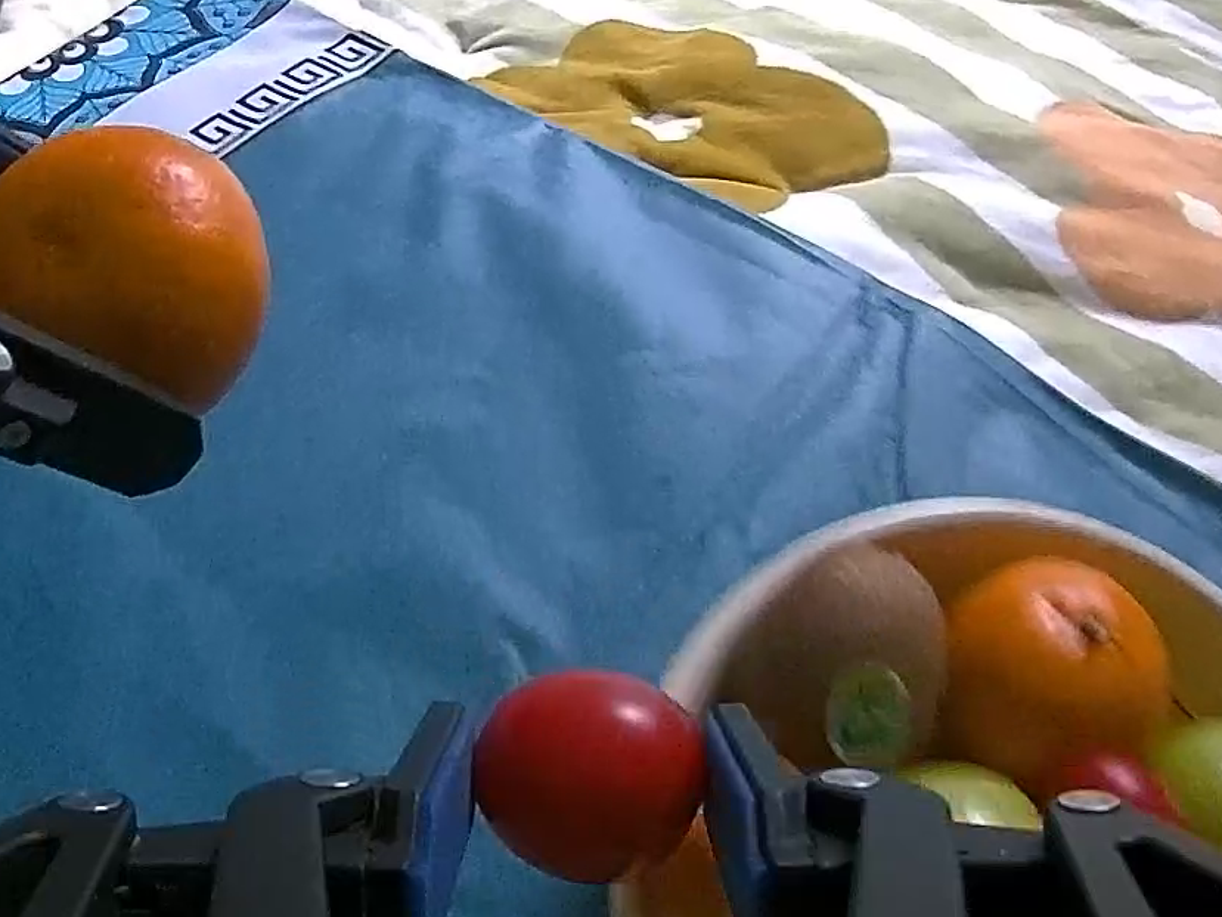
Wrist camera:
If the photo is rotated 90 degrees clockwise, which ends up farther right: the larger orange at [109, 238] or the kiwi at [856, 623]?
The larger orange

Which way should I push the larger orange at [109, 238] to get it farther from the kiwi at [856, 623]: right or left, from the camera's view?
Left

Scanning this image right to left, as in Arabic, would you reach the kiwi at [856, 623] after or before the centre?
Before

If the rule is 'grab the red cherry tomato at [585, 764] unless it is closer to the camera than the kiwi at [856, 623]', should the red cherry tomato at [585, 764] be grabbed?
No

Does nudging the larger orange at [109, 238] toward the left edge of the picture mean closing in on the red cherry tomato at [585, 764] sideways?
No

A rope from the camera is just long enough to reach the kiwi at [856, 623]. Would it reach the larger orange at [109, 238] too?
Yes

